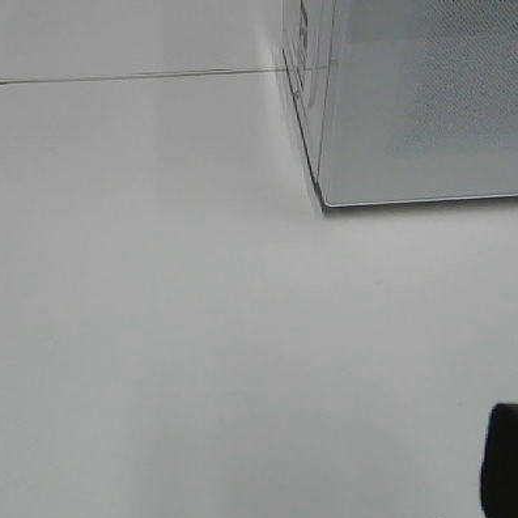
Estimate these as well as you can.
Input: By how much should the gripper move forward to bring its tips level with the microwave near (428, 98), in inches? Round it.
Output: around 14 in
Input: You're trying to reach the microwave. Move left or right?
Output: right
